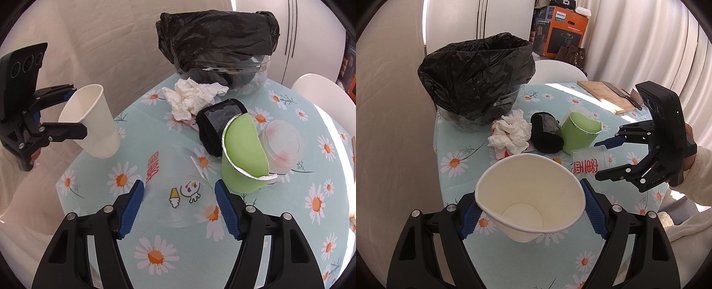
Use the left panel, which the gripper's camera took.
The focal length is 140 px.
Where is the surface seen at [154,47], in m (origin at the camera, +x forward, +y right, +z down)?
(0.459, -0.098, -0.427)

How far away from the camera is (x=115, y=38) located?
323 mm

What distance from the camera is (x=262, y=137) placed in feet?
0.428

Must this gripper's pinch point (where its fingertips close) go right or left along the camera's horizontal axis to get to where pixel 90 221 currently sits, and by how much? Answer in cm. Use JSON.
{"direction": "left", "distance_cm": 5.7}

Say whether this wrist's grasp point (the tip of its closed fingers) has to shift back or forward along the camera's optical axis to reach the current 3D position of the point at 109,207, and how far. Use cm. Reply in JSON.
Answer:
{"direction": "back", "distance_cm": 5.5}

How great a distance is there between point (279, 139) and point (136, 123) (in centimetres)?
25.3

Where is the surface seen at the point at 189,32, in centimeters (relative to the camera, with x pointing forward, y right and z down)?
(14.9, 1.8, -17.1)

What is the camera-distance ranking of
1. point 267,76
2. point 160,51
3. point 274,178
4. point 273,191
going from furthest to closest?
point 267,76 → point 160,51 → point 273,191 → point 274,178

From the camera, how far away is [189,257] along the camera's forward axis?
0.430 feet

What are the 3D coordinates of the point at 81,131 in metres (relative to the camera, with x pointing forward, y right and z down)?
(0.107, -0.092, -0.016)

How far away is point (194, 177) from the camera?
0.328ft

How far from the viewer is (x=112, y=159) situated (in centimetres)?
23.4

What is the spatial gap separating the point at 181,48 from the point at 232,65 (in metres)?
0.086

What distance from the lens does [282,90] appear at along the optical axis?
0.854 ft

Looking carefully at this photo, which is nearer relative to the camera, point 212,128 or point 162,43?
point 212,128

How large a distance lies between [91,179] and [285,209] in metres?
0.330

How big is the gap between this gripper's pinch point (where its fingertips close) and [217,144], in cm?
7.8

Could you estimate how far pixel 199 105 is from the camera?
0.195m

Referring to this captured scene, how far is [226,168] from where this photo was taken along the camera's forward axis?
0.453 feet

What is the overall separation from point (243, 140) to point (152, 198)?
3.57 inches

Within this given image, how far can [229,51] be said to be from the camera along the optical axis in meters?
0.152

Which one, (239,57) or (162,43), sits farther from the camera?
(162,43)

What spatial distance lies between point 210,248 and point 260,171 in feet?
0.380

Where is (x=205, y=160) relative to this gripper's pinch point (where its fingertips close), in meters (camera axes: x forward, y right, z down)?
(0.073, 0.040, -0.018)

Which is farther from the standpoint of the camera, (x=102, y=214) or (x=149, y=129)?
(x=149, y=129)

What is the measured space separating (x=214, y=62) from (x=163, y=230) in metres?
0.261

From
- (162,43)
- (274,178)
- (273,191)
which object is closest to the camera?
(274,178)
